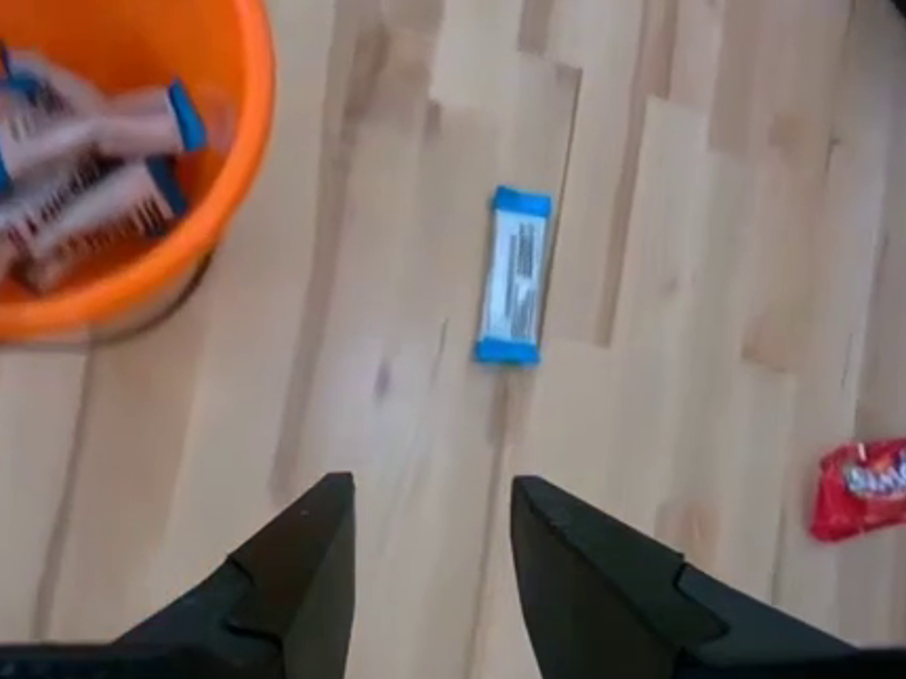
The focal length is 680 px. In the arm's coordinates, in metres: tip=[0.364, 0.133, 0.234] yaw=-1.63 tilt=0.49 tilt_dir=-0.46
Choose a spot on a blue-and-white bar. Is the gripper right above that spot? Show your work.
Blue-and-white bar: at (513, 274)
Spot straight below the gripper: (299, 468)
Error right in the picture ≈ 0.112 m
Error up in the picture ≈ 0.103 m
Picture right, in the arm's axes = (cos(yaw), sin(yaw)) = (cos(-1.63), sin(-1.63)) = (-0.059, -0.998)
Picture up, in the arm's axes = (-sin(yaw), cos(yaw)) = (0.998, -0.059)
Move = error right × picture right + error up × picture up = 0.112 × (-0.059, -0.998) + 0.103 × (0.998, -0.059) = (0.096, -0.118) m
New position = tip + move = (0.364, 0.133) + (0.096, -0.118) = (0.460, 0.015) m
Length of the move = √(0.096² + (-0.118)²) = 0.152 m
Lined up (within 0.02 m)? 0.152 ≥ 0.02, so no
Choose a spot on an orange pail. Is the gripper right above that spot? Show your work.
Orange pail: at (11, 190)
Spot straight below the gripper: (299, 468)
Error right in the picture ≈ -0.122 m
Error up in the picture ≈ 0.111 m
Picture right, in the arm's axes = (cos(yaw), sin(yaw)) = (cos(-1.63), sin(-1.63)) = (-0.059, -0.998)
Picture up, in the arm's axes = (-sin(yaw), cos(yaw)) = (0.998, -0.059)
Move = error right × picture right + error up × picture up = -0.122 × (-0.059, -0.998) + 0.111 × (0.998, -0.059) = (0.118, 0.115) m
New position = tip + move = (0.364, 0.133) + (0.118, 0.115) = (0.482, 0.248) m
Length of the move = √(0.118² + 0.115²) = 0.165 m
Lined up (within 0.02 m)? 0.165 ≥ 0.02, so no
